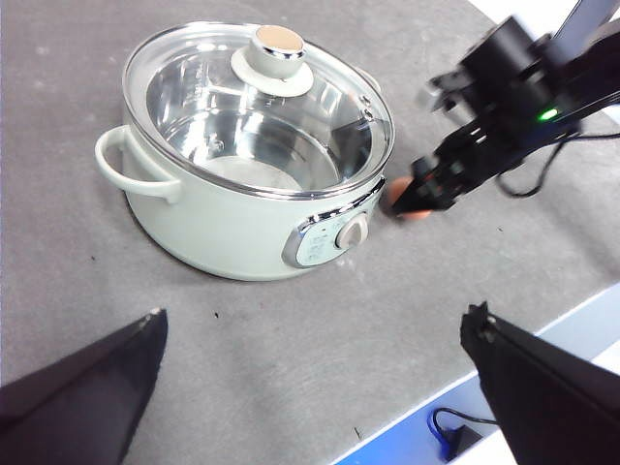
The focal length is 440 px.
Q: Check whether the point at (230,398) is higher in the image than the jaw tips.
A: No.
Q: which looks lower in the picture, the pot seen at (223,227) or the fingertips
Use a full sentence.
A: The fingertips are lower in the picture.
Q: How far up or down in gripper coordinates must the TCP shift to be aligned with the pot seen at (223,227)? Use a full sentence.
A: The gripper's vertical error to the pot seen at (223,227), expressed in its own frame, is 46 mm down.
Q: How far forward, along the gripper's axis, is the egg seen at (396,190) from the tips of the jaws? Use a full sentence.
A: The gripper's remaining advance to be level with the egg seen at (396,190) is 400 mm.
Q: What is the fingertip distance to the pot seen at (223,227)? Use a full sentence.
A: The distance from the fingertips to the pot seen at (223,227) is 232 mm.
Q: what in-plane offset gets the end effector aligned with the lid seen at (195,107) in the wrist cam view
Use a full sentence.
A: The horizontal and vertical correction to target the lid seen at (195,107) is 124 mm to the left and 35 mm up.
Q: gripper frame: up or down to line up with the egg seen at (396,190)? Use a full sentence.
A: In the end effector's frame, the vertical direction toward the egg seen at (396,190) is down.
